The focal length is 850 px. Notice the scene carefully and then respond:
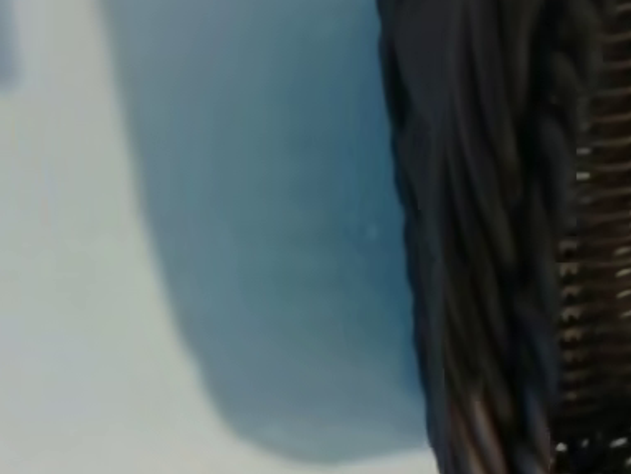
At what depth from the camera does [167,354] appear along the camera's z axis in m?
0.20

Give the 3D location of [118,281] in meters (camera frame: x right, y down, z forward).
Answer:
(-0.045, 0.010, 0.193)

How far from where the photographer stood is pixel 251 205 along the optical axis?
0.645 ft

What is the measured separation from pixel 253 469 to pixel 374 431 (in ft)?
0.11

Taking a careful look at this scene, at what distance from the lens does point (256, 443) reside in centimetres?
22.1

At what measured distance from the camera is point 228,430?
0.22m

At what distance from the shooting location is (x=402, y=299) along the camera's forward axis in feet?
0.71

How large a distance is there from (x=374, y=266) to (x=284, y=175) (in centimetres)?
3.4

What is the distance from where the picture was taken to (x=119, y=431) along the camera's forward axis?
20.6 cm

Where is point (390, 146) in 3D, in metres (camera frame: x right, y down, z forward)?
(0.017, -0.021, 0.199)

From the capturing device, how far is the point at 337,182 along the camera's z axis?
0.658 feet

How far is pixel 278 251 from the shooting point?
0.20 metres

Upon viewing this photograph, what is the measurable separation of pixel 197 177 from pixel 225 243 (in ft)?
0.06

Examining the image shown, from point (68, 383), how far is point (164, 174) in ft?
0.18

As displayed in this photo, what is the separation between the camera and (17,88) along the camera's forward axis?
17.2cm

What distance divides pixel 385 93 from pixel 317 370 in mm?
73

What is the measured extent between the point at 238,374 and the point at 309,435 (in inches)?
1.13

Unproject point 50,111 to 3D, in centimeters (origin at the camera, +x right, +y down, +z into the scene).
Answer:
(-5.5, -2.6, 17.6)
